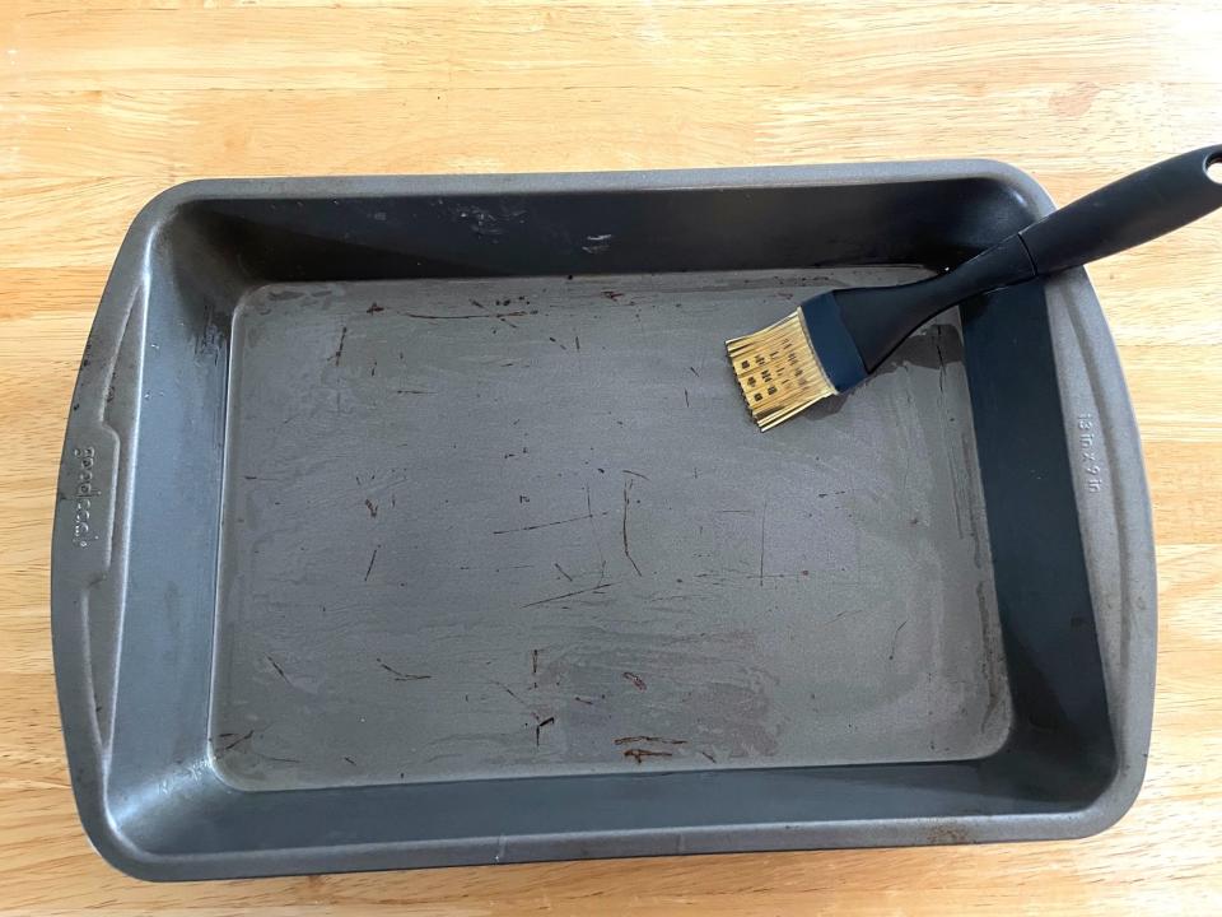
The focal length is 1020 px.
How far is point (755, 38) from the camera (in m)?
0.411
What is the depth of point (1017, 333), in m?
0.363
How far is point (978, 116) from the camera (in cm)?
40.7
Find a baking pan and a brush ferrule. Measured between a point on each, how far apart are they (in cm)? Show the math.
Baking pan: pixel (587, 527), depth: about 38.4 cm
Brush ferrule: pixel (833, 341), depth: about 37.6 cm
Difference across the image: about 11.4 cm
Depth difference = 38.4 - 37.6 = 0.8 cm
Distance = sqrt(difference across the image^2 + depth difference^2) = sqrt(11.4^2 + 0.8^2) = 11.4 cm
